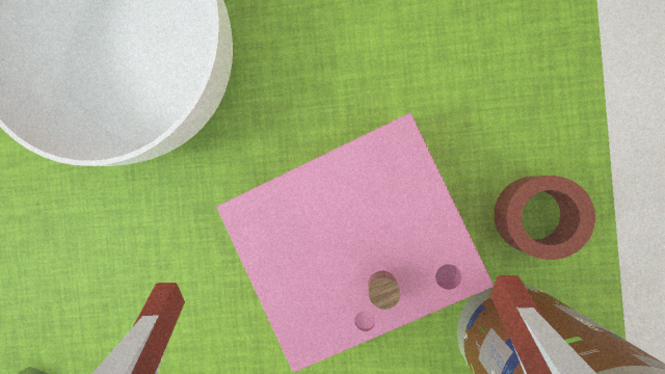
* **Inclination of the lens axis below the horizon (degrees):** 85
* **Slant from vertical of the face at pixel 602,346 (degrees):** 0
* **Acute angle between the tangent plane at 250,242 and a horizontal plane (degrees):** 0
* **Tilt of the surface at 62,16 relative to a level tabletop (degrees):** 60
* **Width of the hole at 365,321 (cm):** 1.2
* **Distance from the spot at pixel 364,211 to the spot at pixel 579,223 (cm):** 12.5
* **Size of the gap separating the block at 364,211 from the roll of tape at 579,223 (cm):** 2.4
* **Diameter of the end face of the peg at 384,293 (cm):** 1.7
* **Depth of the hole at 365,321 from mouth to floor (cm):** 0.3
